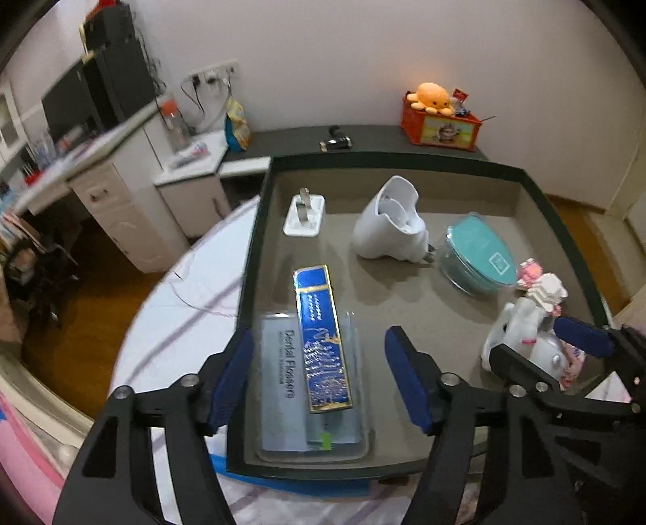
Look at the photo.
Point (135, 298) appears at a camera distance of 103.7 cm.
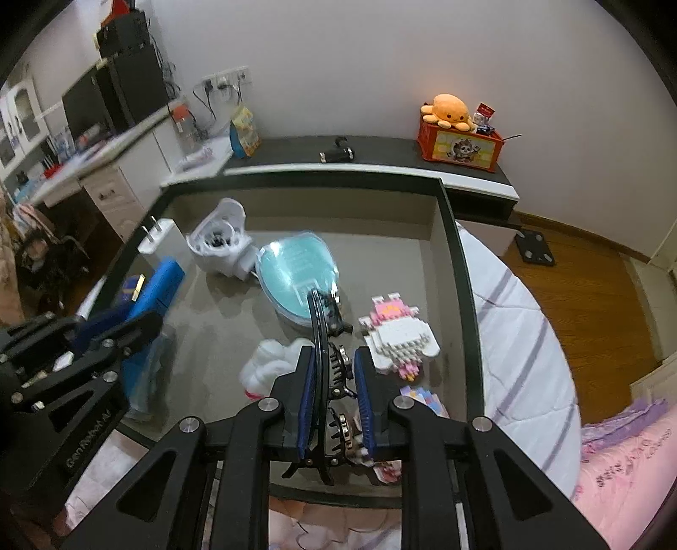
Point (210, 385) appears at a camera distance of 16.7 cm.
